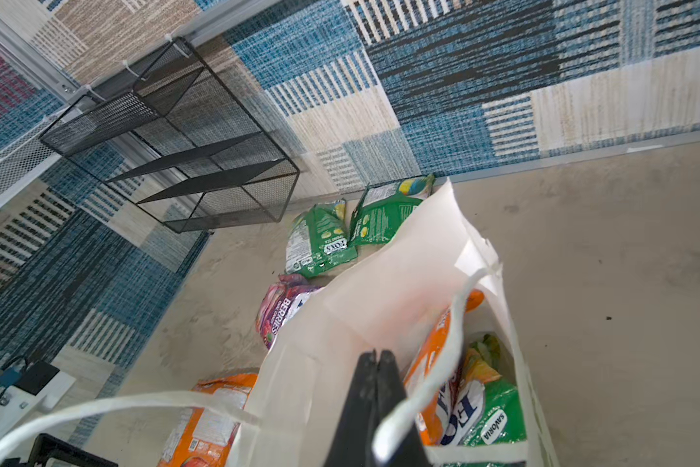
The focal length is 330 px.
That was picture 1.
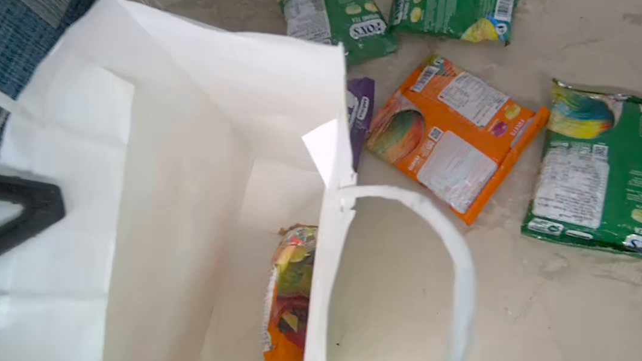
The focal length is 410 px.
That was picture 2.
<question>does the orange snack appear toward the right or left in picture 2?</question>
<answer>right</answer>
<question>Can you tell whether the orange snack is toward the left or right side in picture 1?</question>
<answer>left</answer>
